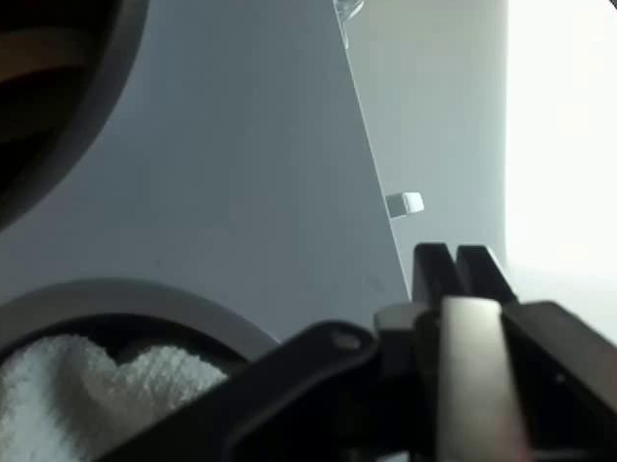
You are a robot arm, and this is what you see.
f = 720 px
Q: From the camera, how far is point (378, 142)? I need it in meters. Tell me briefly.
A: From where the picture was taken, point (378, 142) is about 0.673m away.
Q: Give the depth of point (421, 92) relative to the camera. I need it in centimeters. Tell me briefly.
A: The z-distance from the camera to point (421, 92) is 66.9cm.
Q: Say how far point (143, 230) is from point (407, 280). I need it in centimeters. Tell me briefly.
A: Point (143, 230) and point (407, 280) sit about 8.9cm from each other.
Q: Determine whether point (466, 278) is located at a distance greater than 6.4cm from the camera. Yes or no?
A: Yes
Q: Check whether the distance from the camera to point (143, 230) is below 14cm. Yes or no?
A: No
